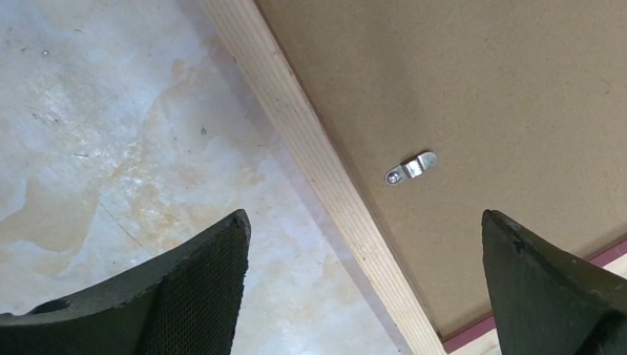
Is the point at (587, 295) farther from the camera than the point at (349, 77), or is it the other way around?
The point at (349, 77)

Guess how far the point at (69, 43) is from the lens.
Roughly 0.161 meters

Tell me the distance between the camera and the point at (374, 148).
Roughly 0.193 meters

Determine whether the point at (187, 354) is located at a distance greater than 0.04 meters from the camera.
Yep

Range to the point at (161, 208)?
Roughly 0.194 meters

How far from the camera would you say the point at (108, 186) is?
Roughly 0.186 meters

